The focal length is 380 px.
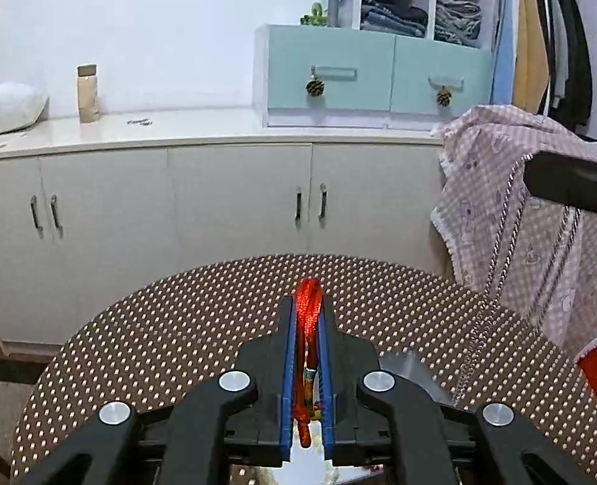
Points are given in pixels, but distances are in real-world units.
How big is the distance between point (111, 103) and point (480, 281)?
137.6 centimetres

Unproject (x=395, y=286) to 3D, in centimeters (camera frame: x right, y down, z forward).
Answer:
(12.5, 5.8, 48.5)

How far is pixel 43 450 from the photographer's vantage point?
0.233 metres

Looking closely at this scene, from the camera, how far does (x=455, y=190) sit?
1068mm

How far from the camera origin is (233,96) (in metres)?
1.299

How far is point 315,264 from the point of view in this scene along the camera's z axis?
0.528 meters

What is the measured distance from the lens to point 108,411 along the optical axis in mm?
66

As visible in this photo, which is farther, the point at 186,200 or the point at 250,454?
the point at 186,200

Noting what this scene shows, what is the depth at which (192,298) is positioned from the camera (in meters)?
0.446

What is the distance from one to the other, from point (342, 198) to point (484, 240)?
16.89 inches

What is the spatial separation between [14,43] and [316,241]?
135.3cm

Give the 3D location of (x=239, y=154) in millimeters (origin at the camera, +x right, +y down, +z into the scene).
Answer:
(-148, -222, 948)

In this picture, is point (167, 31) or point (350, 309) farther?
point (167, 31)

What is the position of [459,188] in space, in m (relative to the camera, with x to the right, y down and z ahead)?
(0.476, -0.155, 1.060)

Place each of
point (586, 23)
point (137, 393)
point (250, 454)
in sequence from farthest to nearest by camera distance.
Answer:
point (586, 23)
point (137, 393)
point (250, 454)

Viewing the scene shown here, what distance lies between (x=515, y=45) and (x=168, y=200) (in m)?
1.146

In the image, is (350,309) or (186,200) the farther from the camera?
(186,200)

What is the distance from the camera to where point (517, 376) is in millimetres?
335

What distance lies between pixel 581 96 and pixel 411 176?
2.570 ft

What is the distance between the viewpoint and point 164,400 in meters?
0.308

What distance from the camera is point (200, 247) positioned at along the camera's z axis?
1.041m

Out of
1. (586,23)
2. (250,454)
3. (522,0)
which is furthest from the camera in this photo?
(586,23)

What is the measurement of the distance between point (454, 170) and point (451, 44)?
0.398 m
